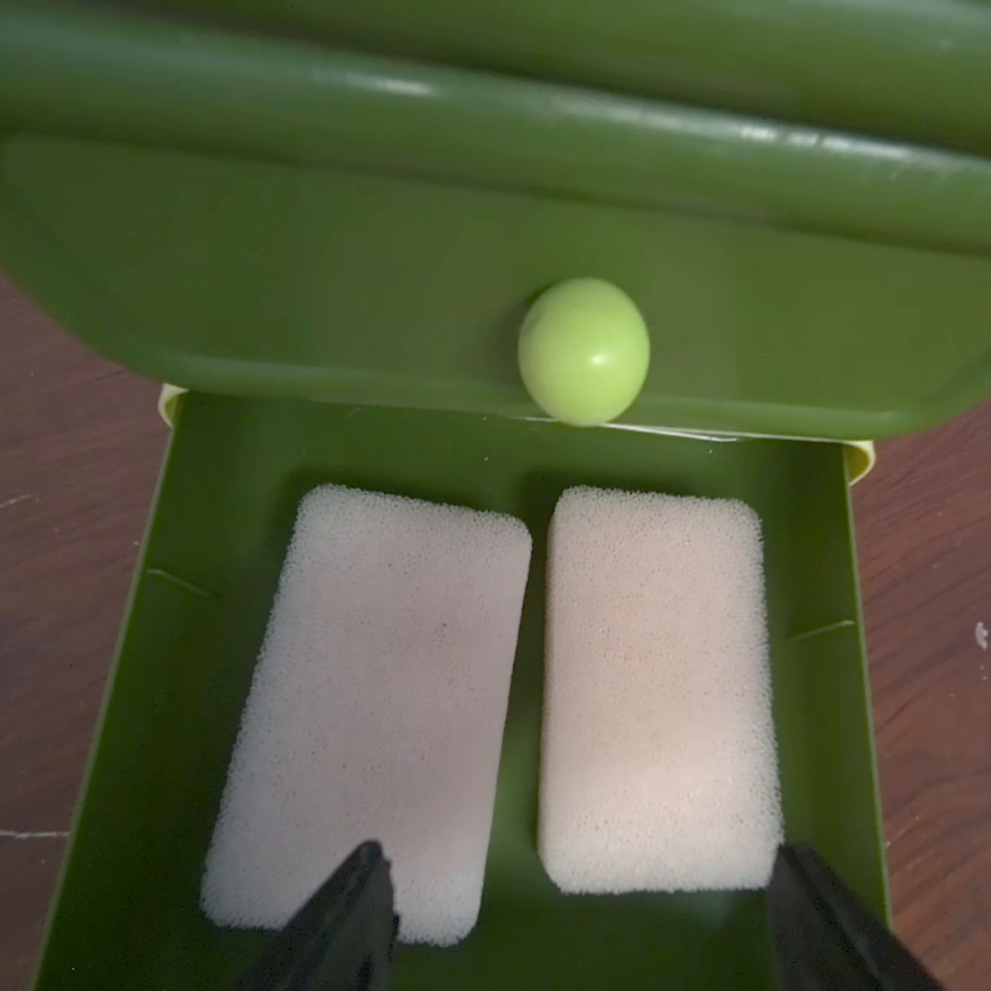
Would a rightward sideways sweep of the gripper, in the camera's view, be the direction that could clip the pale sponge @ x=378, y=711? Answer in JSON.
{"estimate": "no"}

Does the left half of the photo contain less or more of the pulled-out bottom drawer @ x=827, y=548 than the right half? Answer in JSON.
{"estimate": "less"}

